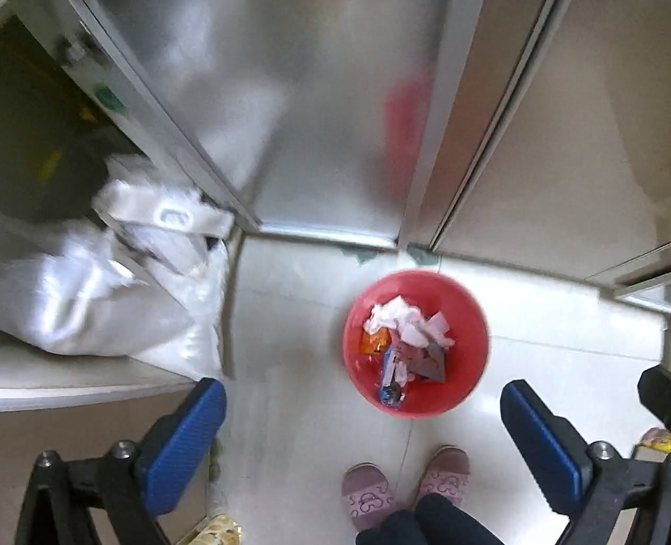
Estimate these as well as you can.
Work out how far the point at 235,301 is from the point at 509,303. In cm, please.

Just about 61.2 centimetres.

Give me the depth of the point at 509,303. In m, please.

The point at 509,303 sits about 0.645 metres away.

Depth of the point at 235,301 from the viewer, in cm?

I'd estimate 69.3 centimetres.

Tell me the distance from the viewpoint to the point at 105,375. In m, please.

Depth: 0.382 metres.

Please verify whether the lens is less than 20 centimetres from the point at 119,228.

No

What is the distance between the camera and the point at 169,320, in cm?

53.2 centimetres, roughly.

